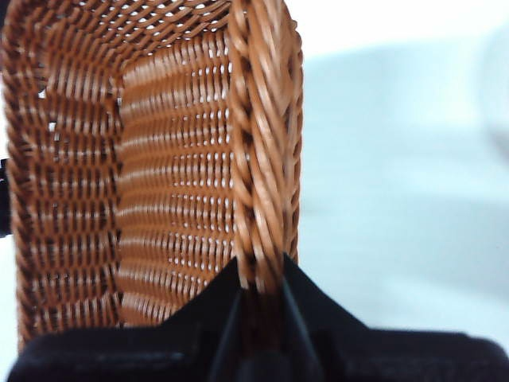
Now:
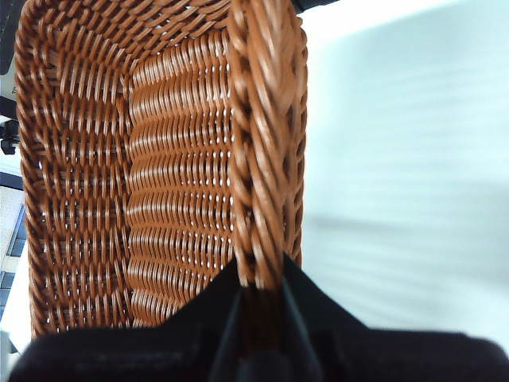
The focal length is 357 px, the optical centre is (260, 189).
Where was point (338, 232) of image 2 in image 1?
hidden
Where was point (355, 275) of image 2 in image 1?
hidden
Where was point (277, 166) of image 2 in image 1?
moved
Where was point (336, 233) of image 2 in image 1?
hidden
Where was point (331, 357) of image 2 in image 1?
on the gripper
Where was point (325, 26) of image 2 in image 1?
out of view
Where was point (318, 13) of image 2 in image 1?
out of view
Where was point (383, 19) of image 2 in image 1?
out of view
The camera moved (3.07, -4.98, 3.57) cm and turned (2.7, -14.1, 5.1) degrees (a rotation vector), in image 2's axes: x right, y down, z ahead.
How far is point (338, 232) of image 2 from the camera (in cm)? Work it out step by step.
Same point in image 1: hidden, so can't triangulate
Depth by eye ≈ 31.7 cm
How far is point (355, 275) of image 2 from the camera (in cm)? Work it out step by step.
Same point in image 1: hidden, so can't triangulate
Depth by eye ≈ 29.7 cm
